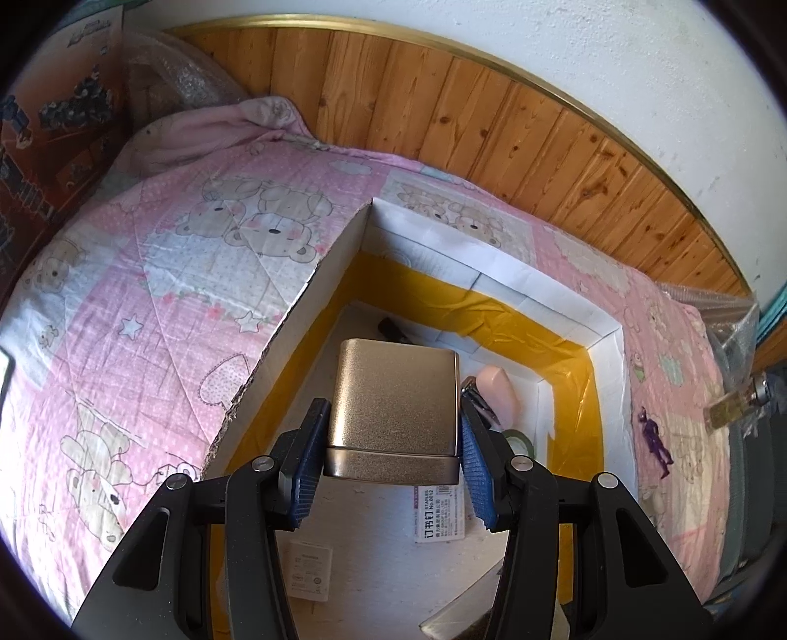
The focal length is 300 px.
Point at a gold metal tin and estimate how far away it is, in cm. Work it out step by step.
Pixel: (394, 394)
Opposite edges: (330, 406), (459, 421)
Apparent size = √((459 − 330)² + (421 − 406)²) = 130 px
True size ≈ 4.7 cm
Depth = focal length × true size ÷ apparent size = 300 × 4.7 ÷ 130 = 10.8 cm
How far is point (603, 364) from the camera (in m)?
0.206
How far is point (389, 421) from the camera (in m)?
0.102
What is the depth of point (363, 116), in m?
0.405
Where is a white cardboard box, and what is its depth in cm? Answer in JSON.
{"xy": [608, 345], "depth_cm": 20.5}
